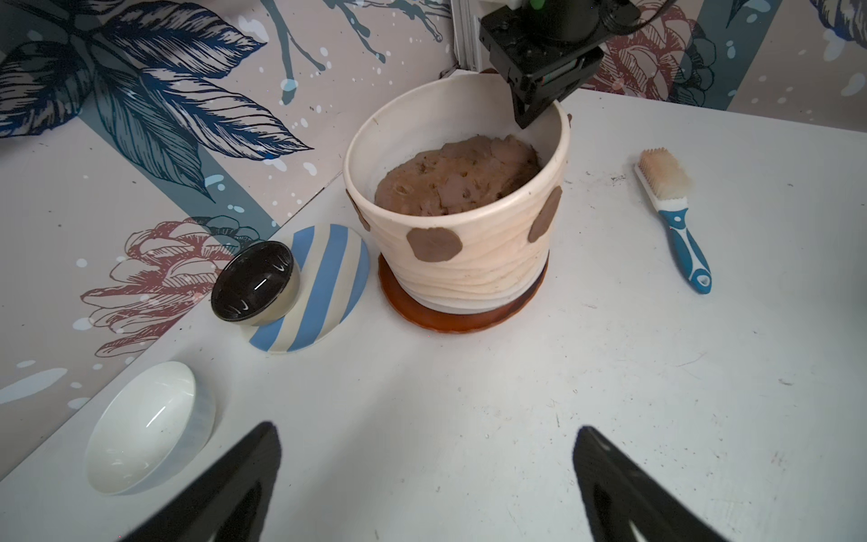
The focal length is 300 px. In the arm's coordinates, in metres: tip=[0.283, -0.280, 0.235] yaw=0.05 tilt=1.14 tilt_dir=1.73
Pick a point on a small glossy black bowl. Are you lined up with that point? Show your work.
Small glossy black bowl: pixel (254, 294)
Going straight down, the gripper lands at: (486, 486)
Error right in the image ≈ -0.290 m
Error up in the image ≈ 0.206 m
Image right, in the arm's axes = (cos(yaw), sin(yaw)) = (cos(0.05), sin(0.05)) = (0.999, 0.050)
Image up, in the arm's axes = (-sin(yaw), cos(yaw)) = (-0.050, 0.999)
Move = error right × image right + error up × image up = -0.290 × (0.999, 0.050) + 0.206 × (-0.050, 0.999) = (-0.300, 0.191) m
Target = tip + move = (0.283, -0.280) + (-0.300, 0.191) = (-0.017, -0.089) m
Distance to move = √((-0.300)² + 0.191²) = 0.356 m
Lined up (within 0.02 m)? 0.356 ≥ 0.02, so no
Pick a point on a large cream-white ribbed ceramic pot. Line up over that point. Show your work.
Large cream-white ribbed ceramic pot: pixel (483, 249)
Going straight down, the gripper lands at: (486, 486)
Error right in the image ≈ 0.024 m
Error up in the image ≈ 0.137 m
Image right, in the arm's axes = (cos(yaw), sin(yaw)) = (cos(0.05), sin(0.05)) = (0.999, 0.050)
Image up, in the arm's axes = (-sin(yaw), cos(yaw)) = (-0.050, 0.999)
Move = error right × image right + error up × image up = 0.024 × (0.999, 0.050) + 0.137 × (-0.050, 0.999) = (0.017, 0.138) m
Target = tip + move = (0.283, -0.280) + (0.017, 0.138) = (0.300, -0.142) m
Distance to move = √(0.017² + 0.138²) = 0.139 m
Lined up before moving (within 0.02 m)? 0.139 ≥ 0.02, so no
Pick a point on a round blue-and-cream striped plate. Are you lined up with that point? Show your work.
Round blue-and-cream striped plate: pixel (329, 251)
Going straight down, the gripper lands at: (486, 486)
Error right in the image ≈ -0.206 m
Error up in the image ≈ 0.284 m
Image right, in the arm's axes = (cos(yaw), sin(yaw)) = (cos(0.05), sin(0.05)) = (0.999, 0.050)
Image up, in the arm's axes = (-sin(yaw), cos(yaw)) = (-0.050, 0.999)
Move = error right × image right + error up × image up = -0.206 × (0.999, 0.050) + 0.284 × (-0.050, 0.999) = (-0.220, 0.273) m
Target = tip + move = (0.283, -0.280) + (-0.220, 0.273) = (0.063, -0.007) m
Distance to move = √((-0.220)² + 0.273²) = 0.351 m
Lined up (within 0.02 m)? 0.351 ≥ 0.02, so no
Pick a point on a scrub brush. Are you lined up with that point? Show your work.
Scrub brush: pixel (660, 174)
Going straight down, the gripper lands at: (486, 486)
Error right in the image ≈ 0.248 m
Error up in the image ≈ 0.291 m
Image right, in the arm's axes = (cos(yaw), sin(yaw)) = (cos(0.05), sin(0.05)) = (0.999, 0.050)
Image up, in the arm's axes = (-sin(yaw), cos(yaw)) = (-0.050, 0.999)
Move = error right × image right + error up × image up = 0.248 × (0.999, 0.050) + 0.291 × (-0.050, 0.999) = (0.233, 0.303) m
Target = tip + move = (0.283, -0.280) + (0.233, 0.303) = (0.516, 0.023) m
Distance to move = √(0.233² + 0.303²) = 0.382 m
Lined up (within 0.02 m)? 0.382 ≥ 0.02, so no
